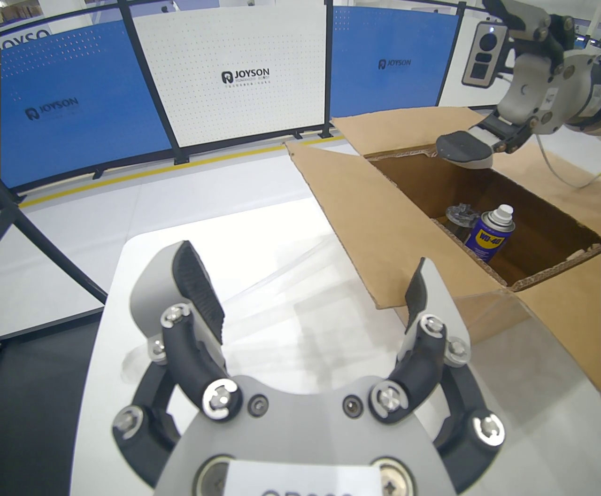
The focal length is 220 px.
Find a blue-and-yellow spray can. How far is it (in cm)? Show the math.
Position in the image: (490, 234)
Endpoints: (478, 218), (506, 240)
Size in pixels = sqrt((506 - 478)^2 + (240 - 218)^2) = 36 px
Physical size ≈ 4.6 cm
Depth = focal length * physical size / size in pixels = 220 * 4.6 / 36 = 28.1 cm
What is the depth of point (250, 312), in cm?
33.0
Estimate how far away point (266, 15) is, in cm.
162.8
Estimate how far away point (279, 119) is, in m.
2.209
